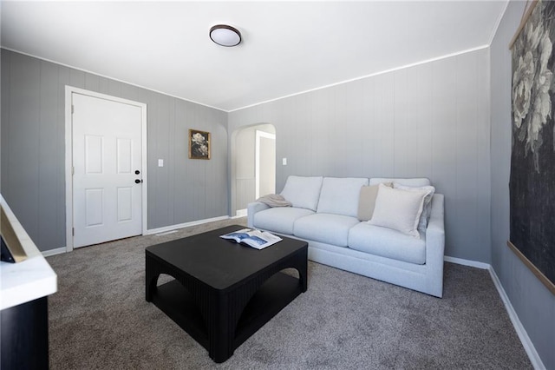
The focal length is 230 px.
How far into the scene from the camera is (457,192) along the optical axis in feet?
8.13

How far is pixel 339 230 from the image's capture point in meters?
2.26

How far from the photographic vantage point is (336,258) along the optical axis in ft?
7.59

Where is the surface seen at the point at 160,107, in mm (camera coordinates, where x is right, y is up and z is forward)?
(-1886, 1255, 3693)

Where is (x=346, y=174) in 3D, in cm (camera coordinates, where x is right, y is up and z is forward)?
(98, 15, 325)

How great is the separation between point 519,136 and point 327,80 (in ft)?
7.40

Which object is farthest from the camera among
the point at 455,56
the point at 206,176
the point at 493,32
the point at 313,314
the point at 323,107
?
the point at 206,176

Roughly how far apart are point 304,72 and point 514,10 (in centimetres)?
189

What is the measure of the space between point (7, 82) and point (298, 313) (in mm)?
3701

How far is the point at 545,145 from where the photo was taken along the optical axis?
113 centimetres

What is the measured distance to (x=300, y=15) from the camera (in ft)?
6.17

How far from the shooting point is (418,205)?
204 cm

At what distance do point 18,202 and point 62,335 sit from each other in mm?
2031

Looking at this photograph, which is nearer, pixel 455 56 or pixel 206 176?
pixel 455 56

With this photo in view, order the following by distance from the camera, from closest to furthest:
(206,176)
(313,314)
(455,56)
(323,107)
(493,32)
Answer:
(313,314) < (493,32) < (455,56) < (323,107) < (206,176)

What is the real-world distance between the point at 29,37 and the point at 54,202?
5.72 ft

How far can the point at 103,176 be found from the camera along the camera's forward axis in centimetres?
312

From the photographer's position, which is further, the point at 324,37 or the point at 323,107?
the point at 323,107

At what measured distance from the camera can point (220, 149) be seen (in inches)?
184

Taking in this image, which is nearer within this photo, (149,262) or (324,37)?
(149,262)

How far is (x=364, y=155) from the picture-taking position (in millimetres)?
3074

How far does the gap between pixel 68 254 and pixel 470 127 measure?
4.78m

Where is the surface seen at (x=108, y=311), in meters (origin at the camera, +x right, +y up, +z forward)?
(-1.21, -0.90, 1.64)
